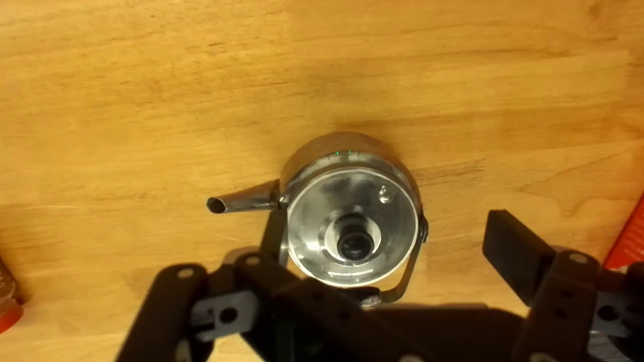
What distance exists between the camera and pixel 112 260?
1.159 feet

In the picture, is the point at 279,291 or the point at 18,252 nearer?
the point at 279,291

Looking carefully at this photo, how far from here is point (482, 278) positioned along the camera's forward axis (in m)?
0.375

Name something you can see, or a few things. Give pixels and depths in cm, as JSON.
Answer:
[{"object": "shiny round lid", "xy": [346, 193], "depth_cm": 23.6}]

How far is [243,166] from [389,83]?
0.462 ft

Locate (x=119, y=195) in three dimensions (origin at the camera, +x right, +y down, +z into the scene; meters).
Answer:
(-0.180, 0.011, 0.327)

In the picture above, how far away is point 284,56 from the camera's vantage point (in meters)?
0.287

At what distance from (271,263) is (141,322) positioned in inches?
1.51

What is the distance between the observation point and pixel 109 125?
303 millimetres

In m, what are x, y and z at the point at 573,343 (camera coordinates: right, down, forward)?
(0.050, 0.032, 0.073)

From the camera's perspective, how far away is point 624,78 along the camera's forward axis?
0.301 meters

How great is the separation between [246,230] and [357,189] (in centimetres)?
15.0

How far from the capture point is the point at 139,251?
1.149 ft

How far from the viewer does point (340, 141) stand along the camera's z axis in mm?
274

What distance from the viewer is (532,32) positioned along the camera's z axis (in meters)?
0.286

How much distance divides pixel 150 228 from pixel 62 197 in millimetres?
78

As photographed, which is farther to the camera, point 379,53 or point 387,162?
point 379,53

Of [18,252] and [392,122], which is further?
[18,252]
